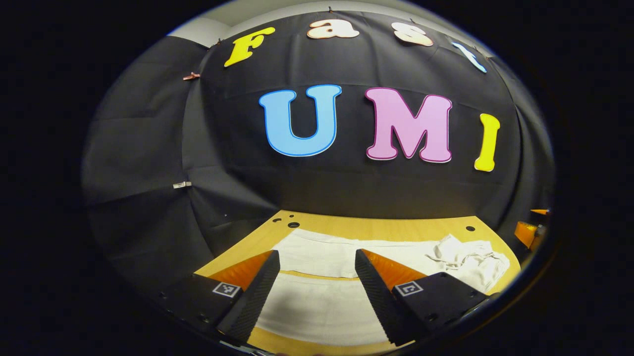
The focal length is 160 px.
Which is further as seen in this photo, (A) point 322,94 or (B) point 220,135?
(B) point 220,135

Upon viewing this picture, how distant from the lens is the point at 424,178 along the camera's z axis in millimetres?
542

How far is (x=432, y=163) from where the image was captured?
50.6 cm

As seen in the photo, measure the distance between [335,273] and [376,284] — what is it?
0.350 metres

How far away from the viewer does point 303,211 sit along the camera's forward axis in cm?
76.4

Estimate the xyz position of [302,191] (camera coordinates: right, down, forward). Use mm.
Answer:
(-64, 46, 705)

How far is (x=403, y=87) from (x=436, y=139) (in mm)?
252

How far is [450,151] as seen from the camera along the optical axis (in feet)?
1.500

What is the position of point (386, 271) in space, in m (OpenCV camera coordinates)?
(0.060, 0.087, 0.106)

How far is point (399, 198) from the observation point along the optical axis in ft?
1.998

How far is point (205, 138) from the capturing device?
648 mm

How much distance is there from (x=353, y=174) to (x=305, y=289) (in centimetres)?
48.7

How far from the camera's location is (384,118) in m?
0.487

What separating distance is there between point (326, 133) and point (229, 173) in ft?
1.780

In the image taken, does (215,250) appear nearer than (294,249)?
No

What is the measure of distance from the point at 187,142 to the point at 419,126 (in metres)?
1.043

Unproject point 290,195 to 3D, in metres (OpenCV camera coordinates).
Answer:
(-0.122, 0.069, 0.729)

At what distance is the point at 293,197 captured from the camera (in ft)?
2.398

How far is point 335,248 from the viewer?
491mm

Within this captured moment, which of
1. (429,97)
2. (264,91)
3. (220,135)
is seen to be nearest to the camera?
(429,97)

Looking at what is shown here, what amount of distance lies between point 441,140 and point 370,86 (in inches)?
14.05

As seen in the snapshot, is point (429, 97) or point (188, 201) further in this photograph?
point (188, 201)

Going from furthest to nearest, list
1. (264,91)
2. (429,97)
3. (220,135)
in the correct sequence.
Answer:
(220,135), (264,91), (429,97)
